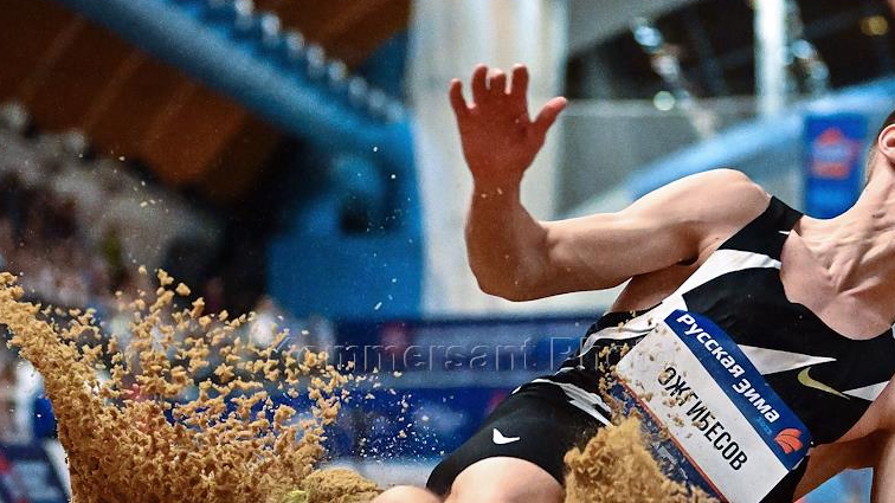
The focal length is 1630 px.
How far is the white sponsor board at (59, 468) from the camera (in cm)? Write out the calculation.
Endpoints: (43, 442), (69, 499)
Physical size ~ 40.5 cm
Size in pixels = sqrt((69 - 43)**2 + (499 - 442)**2) = 63 px
Depth = focal length * physical size / size in pixels = 1630 * 40.5 / 63 = 1047.9 cm
